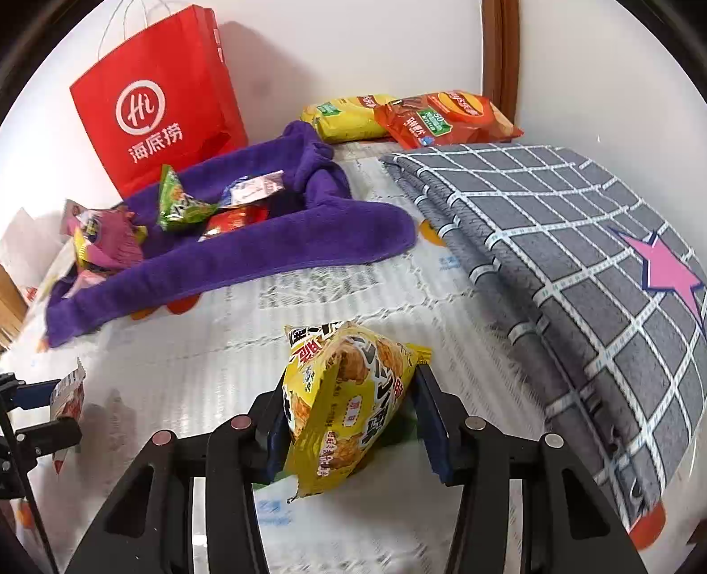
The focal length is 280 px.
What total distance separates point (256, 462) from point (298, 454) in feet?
0.044

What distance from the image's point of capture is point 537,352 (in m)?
0.106

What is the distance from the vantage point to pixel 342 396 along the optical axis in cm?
7.2

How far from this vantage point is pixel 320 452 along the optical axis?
0.071m

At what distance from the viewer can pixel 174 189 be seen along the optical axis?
0.209 metres

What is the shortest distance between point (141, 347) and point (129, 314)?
46 millimetres

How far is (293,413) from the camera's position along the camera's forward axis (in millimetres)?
74

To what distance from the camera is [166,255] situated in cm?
15.6

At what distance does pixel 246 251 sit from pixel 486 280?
0.144 metres

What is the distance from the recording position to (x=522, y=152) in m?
0.233

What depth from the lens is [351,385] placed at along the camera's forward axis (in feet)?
0.238

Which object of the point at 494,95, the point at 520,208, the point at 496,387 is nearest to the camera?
the point at 496,387

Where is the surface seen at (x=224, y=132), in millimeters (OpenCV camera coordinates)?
(-179, -216, 308)

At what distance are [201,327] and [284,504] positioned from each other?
4.63 inches

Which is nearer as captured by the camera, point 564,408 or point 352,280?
point 564,408

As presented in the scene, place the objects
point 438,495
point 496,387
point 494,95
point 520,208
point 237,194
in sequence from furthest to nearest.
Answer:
point 494,95
point 237,194
point 520,208
point 496,387
point 438,495

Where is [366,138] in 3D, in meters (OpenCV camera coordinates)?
(0.017, -0.211, 0.349)

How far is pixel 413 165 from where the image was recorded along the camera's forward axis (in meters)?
0.200

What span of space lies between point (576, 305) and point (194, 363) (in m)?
0.207

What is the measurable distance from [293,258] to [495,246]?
12.1cm

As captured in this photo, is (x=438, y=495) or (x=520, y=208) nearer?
(x=438, y=495)

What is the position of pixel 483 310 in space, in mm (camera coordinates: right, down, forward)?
(73, 13, 142)

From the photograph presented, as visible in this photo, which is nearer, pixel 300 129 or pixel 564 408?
pixel 564 408
